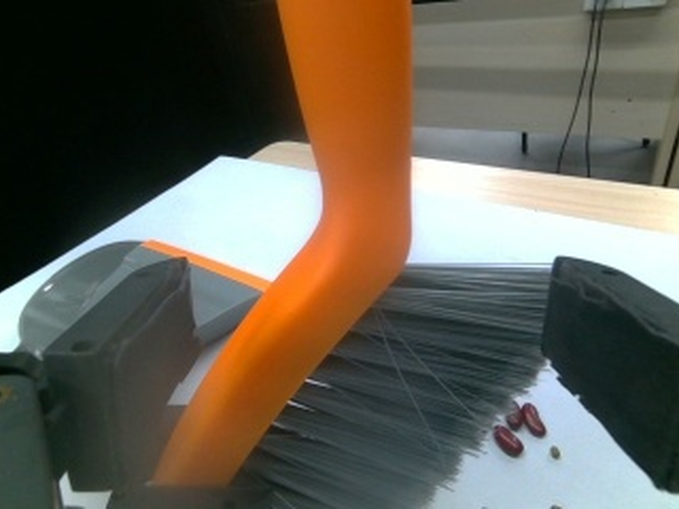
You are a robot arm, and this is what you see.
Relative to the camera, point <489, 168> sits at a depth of 49 centimeters.
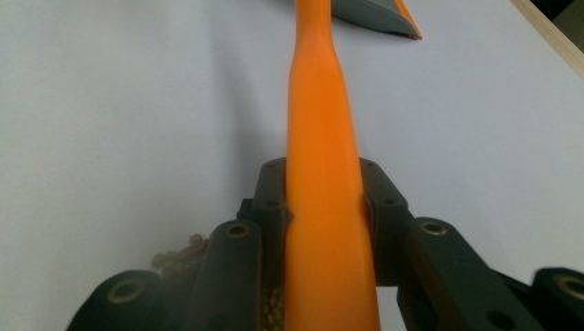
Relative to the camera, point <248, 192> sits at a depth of 15 centimeters.
